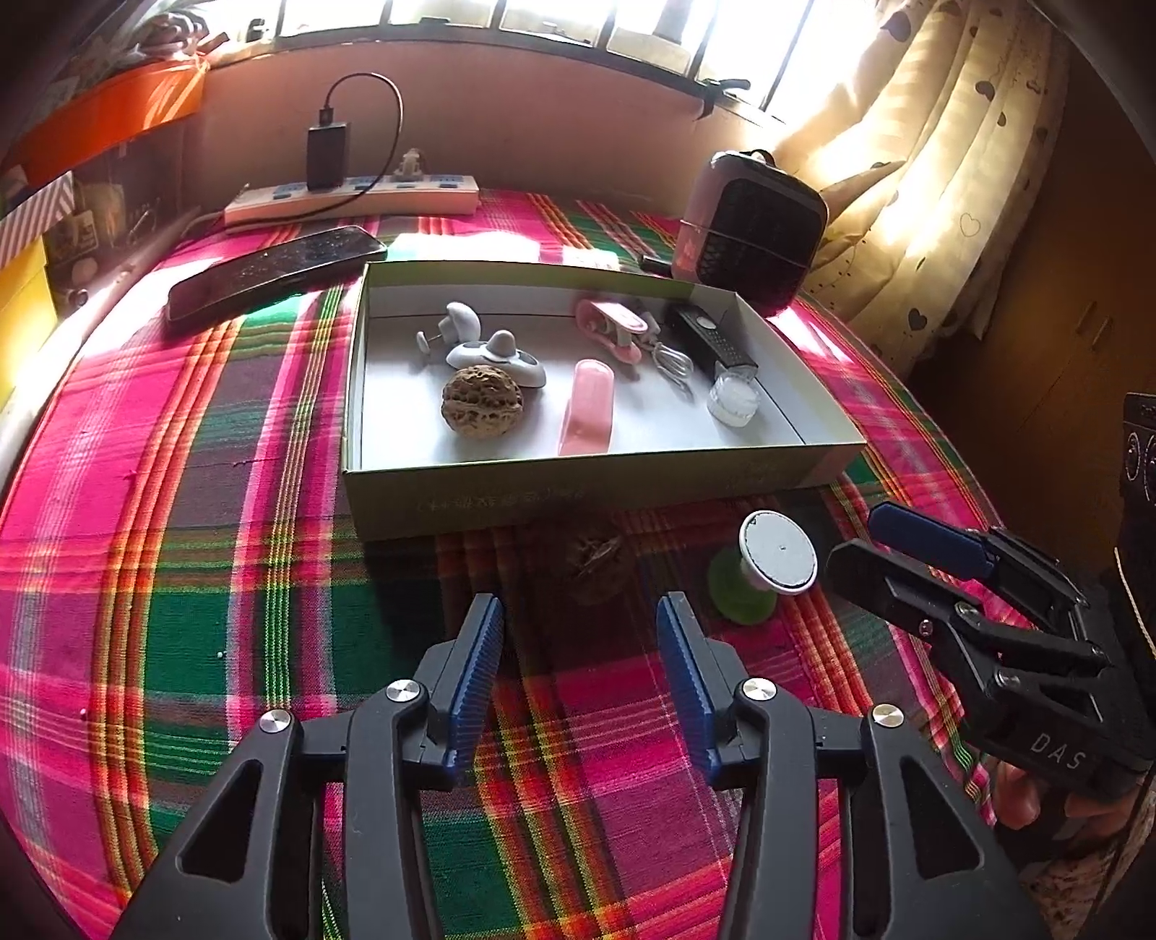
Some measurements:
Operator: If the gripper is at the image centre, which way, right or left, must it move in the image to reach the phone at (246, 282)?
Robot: left
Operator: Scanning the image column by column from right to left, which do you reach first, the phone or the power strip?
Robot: the power strip
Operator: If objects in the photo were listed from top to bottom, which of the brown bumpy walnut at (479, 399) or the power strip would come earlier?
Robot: the power strip
